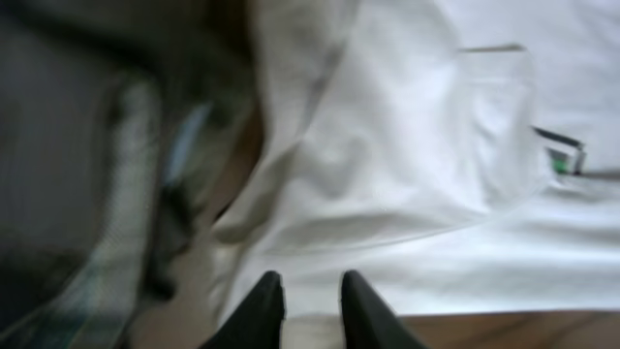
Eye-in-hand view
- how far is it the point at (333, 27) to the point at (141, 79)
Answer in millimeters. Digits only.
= 124
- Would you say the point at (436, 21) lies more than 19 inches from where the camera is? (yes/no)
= no
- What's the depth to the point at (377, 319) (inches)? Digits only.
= 2.5
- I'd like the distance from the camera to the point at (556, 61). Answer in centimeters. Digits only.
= 23.2
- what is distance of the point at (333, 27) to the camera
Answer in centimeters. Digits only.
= 20.2
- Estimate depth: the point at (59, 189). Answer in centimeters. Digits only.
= 12.8
